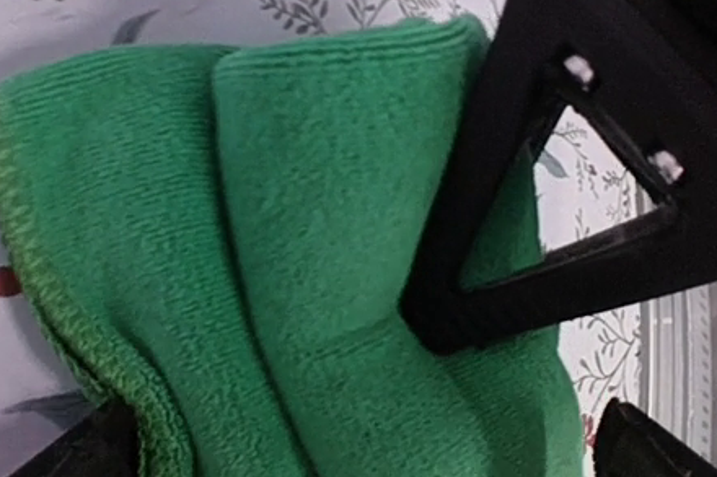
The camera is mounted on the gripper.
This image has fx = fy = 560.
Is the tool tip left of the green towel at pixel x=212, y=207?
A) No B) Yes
A
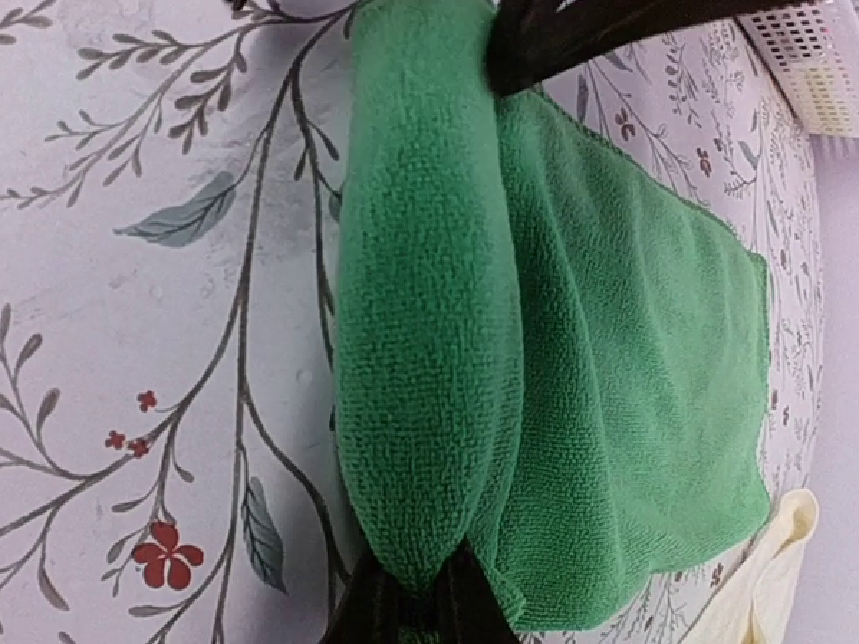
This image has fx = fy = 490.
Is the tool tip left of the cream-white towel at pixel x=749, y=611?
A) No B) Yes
B
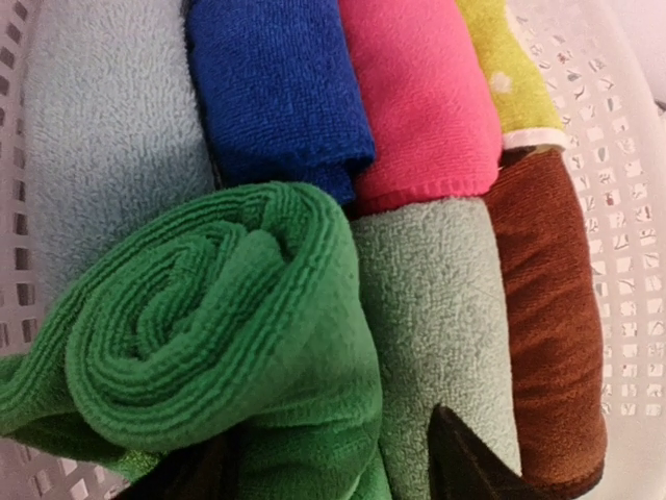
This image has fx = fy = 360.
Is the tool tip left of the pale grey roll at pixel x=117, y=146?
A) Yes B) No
B
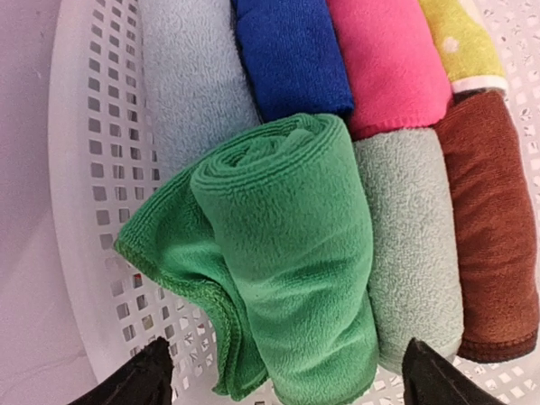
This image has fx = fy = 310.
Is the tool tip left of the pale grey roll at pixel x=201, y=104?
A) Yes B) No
B
